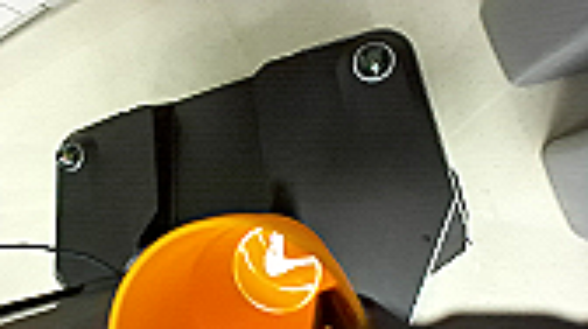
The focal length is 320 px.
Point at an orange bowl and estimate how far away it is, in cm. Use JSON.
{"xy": [232, 274], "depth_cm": 17.9}
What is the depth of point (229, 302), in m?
0.173
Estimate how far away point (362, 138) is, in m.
0.417
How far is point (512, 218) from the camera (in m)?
0.608
